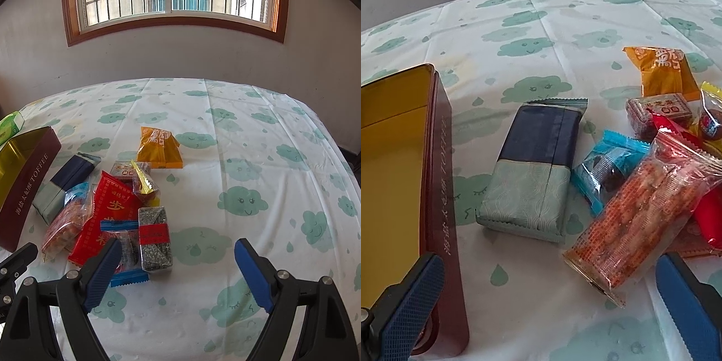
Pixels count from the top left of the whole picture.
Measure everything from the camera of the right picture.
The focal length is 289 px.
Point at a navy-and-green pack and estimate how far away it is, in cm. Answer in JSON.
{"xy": [534, 171], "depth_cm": 19.5}
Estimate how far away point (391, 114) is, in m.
0.258
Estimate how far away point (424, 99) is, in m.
0.254
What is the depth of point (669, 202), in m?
0.142
